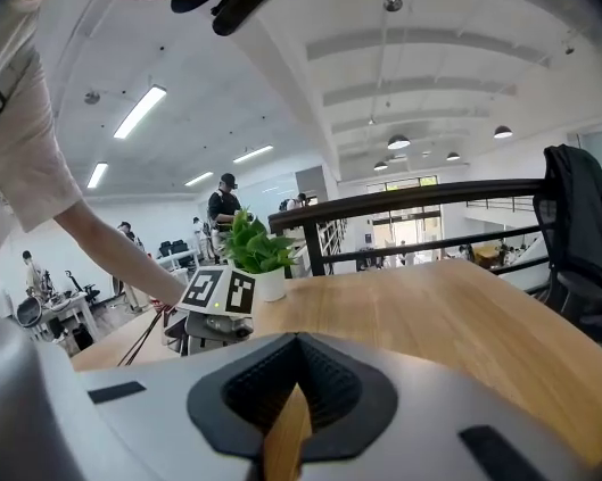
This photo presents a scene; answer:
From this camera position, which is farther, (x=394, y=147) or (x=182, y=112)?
(x=394, y=147)

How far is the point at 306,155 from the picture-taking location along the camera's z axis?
215.98 inches

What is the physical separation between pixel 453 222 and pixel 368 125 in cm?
572.0

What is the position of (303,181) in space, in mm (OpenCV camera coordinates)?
(83, -2025, 5746)

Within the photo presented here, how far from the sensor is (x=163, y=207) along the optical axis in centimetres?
533.4

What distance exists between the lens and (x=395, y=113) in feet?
13.764

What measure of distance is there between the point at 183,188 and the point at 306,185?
15.749ft

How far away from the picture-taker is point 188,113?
2.884 meters

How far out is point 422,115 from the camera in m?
3.991

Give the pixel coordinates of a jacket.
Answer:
[577,223]

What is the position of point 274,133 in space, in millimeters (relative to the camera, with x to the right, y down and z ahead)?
(-816, -3435, 5025)

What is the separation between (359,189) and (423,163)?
300.6 centimetres

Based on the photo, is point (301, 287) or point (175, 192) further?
point (175, 192)

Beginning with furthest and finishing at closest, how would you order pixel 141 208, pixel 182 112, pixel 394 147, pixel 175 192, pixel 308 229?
pixel 175 192
pixel 141 208
pixel 394 147
pixel 182 112
pixel 308 229

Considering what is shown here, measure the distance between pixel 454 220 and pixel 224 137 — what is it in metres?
9.546

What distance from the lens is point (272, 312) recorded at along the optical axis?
43.2 cm

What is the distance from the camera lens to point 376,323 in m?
0.310

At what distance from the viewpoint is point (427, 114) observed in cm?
392.7
